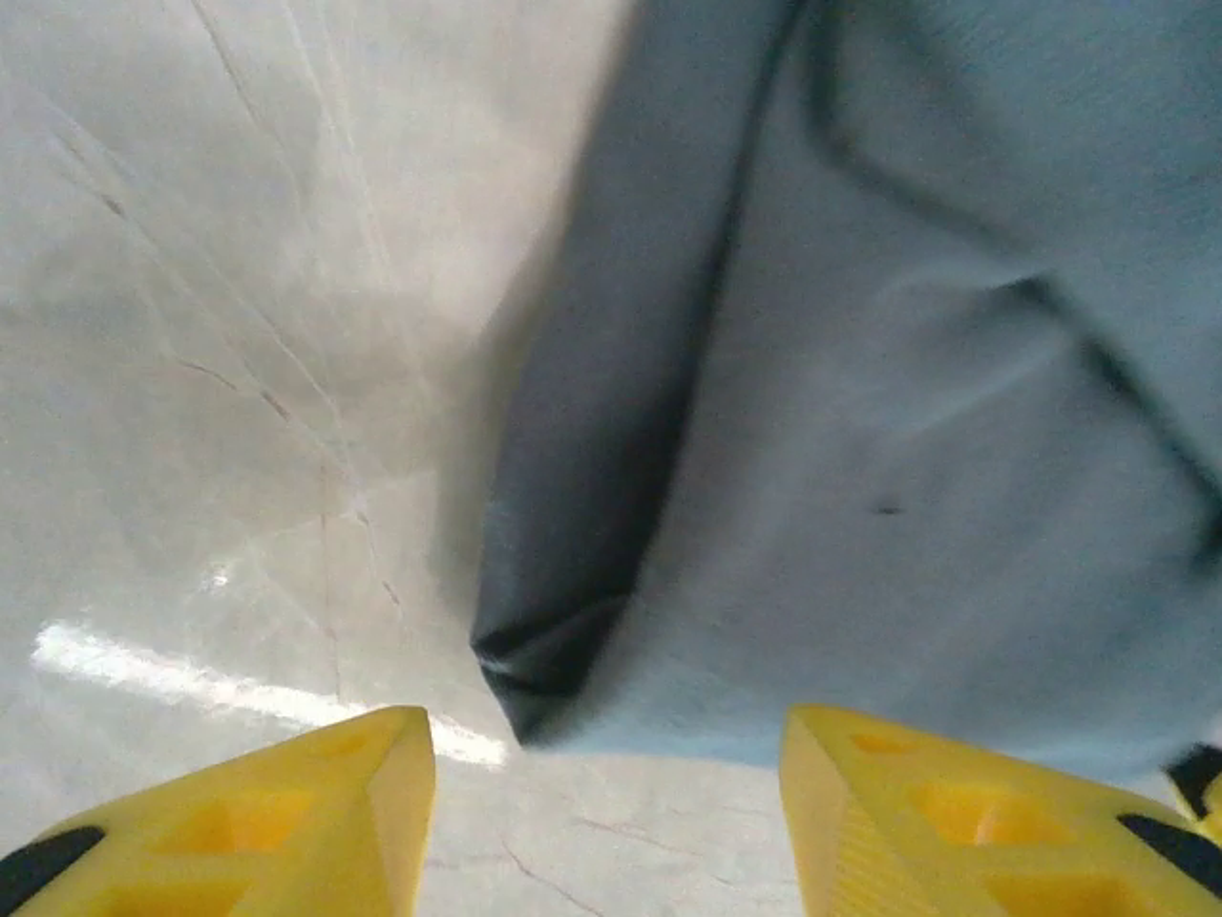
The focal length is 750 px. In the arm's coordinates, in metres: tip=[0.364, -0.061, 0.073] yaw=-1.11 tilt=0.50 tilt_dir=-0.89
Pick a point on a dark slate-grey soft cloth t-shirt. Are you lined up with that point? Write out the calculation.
Dark slate-grey soft cloth t-shirt: pixel (936, 507)
Going straight down, the gripper lands at: (480, 585)
Offset right in the image ≈ 0.099 m
Offset up in the image ≈ 0.000 m
Image right, in the arm's axes = (cos(yaw), sin(yaw)) = (cos(-1.11), sin(-1.11)) = (0.445, -0.896)
Image up, in the arm's axes = (-sin(yaw), cos(yaw)) = (0.896, 0.445)
Move = offset right * image right + offset up * image up = 0.099 * (0.445, -0.896) + 0.000 * (0.896, 0.445) = (0.044, -0.089) m
Target = tip + move = (0.364, -0.061) + (0.044, -0.089) = (0.408, -0.150) m
Distance to move = sqrt(0.044^2 + (-0.089)^2) = 0.099 m
Lined up (within 0.02 m)? 0.099 >= 0.02, so no
